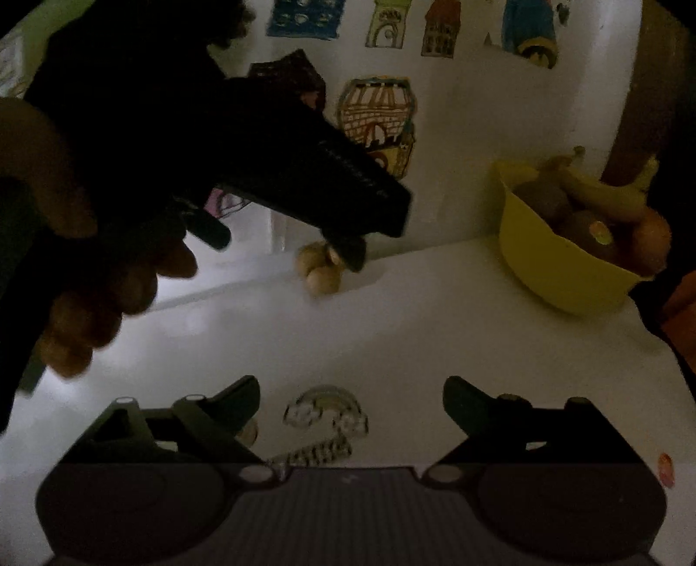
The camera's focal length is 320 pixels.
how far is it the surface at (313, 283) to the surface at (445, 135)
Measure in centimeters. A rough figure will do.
19 cm

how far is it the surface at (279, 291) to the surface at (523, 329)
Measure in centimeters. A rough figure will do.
24 cm

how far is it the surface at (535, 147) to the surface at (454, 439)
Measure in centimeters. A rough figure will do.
35 cm

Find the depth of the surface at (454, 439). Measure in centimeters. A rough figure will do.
20 cm

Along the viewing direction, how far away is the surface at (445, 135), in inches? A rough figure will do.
11 in

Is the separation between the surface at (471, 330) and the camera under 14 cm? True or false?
False

